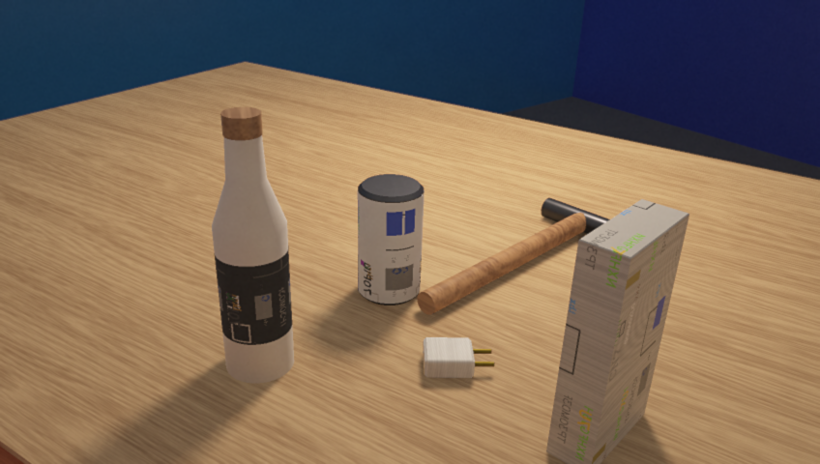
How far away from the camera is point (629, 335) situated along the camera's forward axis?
48.8cm

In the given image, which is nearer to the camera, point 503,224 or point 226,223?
point 226,223

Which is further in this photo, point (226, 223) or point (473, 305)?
point (473, 305)

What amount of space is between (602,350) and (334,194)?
22.34 inches

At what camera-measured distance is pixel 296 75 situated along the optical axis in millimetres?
1558

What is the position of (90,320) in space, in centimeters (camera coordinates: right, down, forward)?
(-31.0, 8.6, 68.6)

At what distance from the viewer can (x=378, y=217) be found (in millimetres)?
680

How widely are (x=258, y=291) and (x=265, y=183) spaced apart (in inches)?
3.46

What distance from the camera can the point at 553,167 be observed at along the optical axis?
1098 mm

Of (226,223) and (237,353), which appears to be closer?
(226,223)

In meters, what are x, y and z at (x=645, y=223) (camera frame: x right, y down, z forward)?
(0.162, -0.006, 0.488)

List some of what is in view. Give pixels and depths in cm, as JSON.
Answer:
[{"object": "charger", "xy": [451, 358], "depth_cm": 61.7}, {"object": "hammer", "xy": [512, 255], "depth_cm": 78.3}]

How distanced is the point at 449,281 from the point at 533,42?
12.281 feet

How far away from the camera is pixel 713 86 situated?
12.784ft

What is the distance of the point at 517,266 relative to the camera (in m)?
0.792

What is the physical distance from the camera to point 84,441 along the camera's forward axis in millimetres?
541

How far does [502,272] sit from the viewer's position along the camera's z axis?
2.526 ft

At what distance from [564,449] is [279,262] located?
264 millimetres
